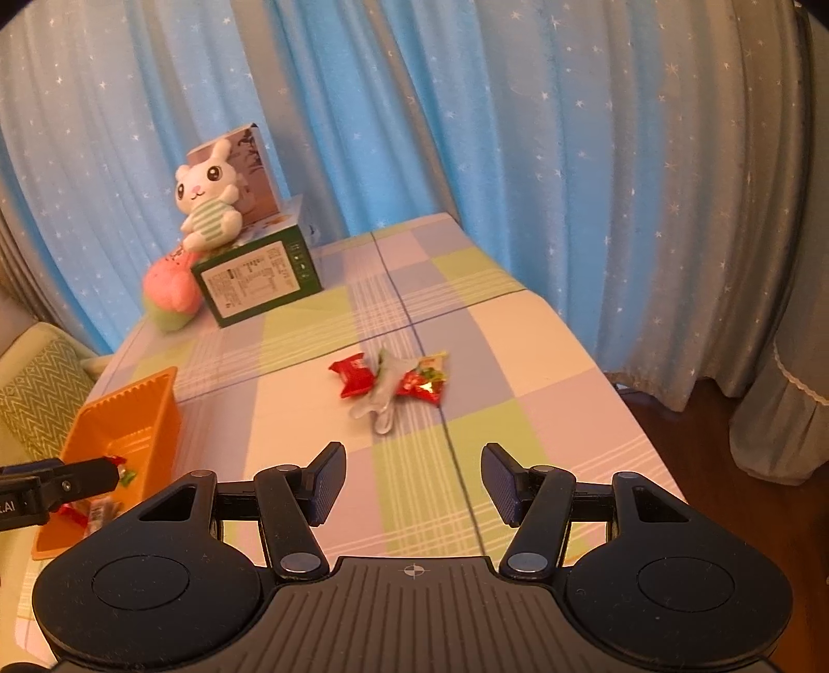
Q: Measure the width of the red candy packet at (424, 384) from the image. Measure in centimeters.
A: 3.9
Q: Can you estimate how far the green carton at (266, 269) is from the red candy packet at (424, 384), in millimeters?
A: 365
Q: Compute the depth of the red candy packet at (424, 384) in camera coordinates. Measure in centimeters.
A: 40.0
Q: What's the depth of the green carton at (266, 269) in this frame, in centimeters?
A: 59.8
